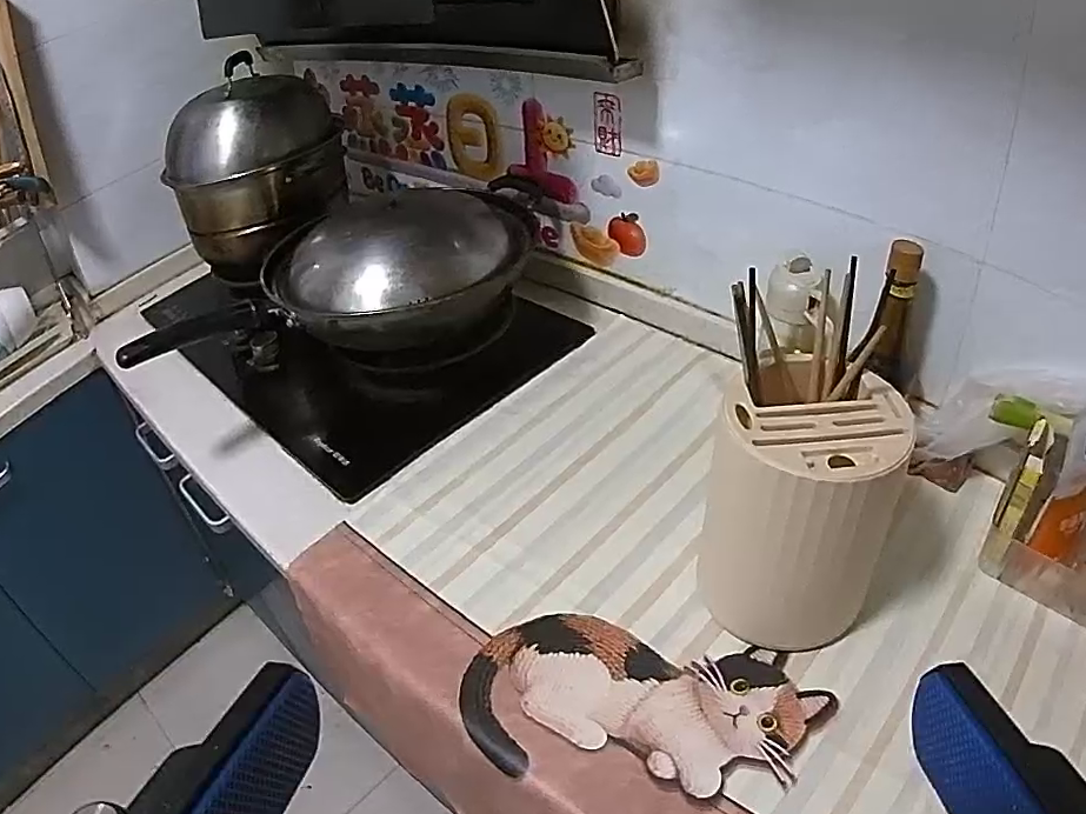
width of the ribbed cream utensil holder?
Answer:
5.4 inches
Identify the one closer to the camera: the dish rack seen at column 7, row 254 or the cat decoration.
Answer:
The cat decoration
